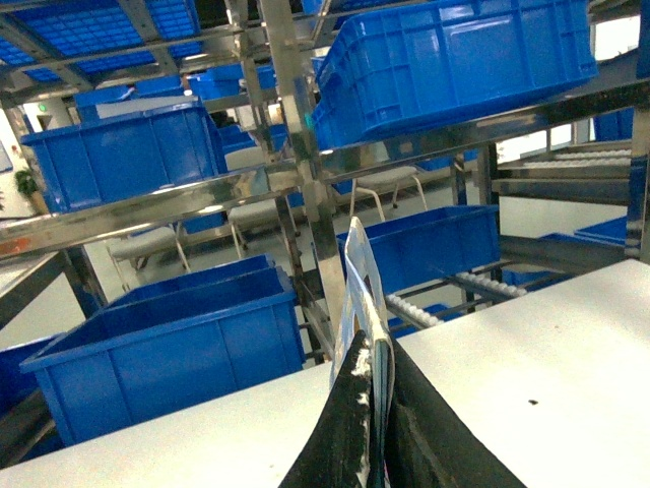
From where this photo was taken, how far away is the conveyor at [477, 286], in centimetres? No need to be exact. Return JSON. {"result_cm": 111}
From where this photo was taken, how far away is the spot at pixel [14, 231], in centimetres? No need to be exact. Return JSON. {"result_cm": 58}
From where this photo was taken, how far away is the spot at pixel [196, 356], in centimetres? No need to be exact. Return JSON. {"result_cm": 74}
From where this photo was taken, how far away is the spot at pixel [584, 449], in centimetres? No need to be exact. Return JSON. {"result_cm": 46}
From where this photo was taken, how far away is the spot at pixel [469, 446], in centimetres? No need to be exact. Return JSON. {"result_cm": 6}
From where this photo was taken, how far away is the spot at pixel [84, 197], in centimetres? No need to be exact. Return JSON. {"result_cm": 83}
